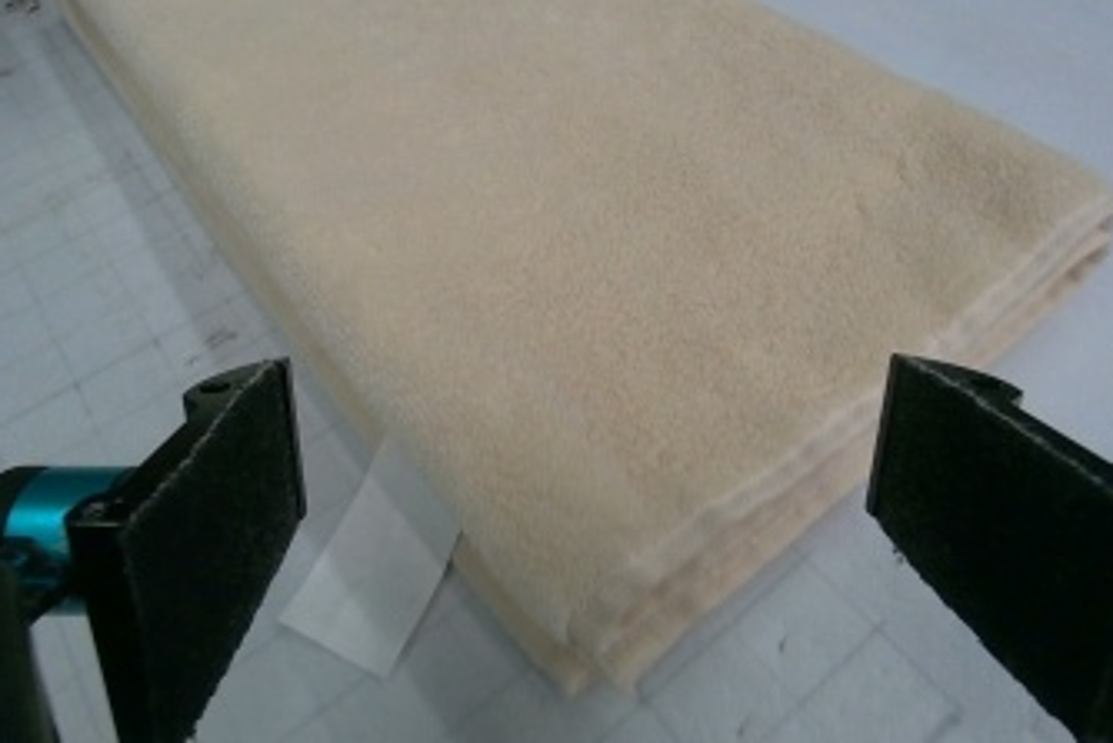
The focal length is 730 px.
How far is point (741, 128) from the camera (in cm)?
20.3
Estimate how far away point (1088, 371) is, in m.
0.18
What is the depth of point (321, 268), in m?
0.17
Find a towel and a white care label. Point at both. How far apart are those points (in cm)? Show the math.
Towel: pixel (604, 221), depth ≈ 18.6 cm
White care label: pixel (371, 578), depth ≈ 16.3 cm
Difference in the image plane ≈ 10.1 cm
Depth difference = 18.6 - 16.3 = 2.3 cm
Straight-line distance = √(difference in the image plane² + depth difference²) = √(10.1² + 2.3²) = 10.4 cm
